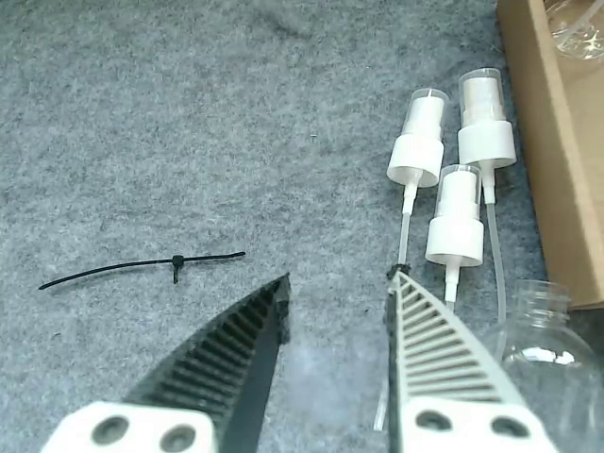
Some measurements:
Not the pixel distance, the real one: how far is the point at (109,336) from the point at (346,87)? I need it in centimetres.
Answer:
17.2 cm
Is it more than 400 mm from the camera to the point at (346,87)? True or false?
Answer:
false
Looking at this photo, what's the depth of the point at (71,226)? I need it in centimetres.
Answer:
22.9 cm
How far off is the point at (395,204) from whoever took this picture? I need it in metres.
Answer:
0.199 m
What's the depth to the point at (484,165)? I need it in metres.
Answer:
0.179 m
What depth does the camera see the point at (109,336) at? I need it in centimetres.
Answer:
21.1 cm
